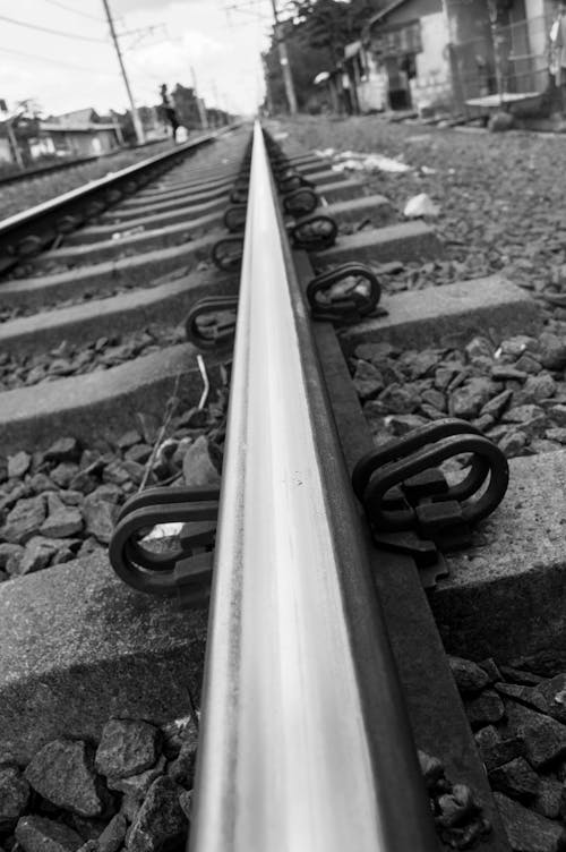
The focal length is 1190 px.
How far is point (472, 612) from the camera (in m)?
0.83
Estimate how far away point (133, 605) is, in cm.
85.4
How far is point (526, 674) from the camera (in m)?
0.83
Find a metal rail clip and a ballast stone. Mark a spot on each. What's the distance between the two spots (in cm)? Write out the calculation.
Metal rail clip: at (428, 493), depth: about 85.0 cm
Ballast stone: at (68, 777), depth: about 83.2 cm
Offset across the image: about 32.3 cm
Depth offset = 85.0 - 83.2 = 1.8 cm
Distance = sqrt(offset across the image^2 + depth offset^2) = sqrt(32.3^2 + 1.8^2) = 32.4 cm
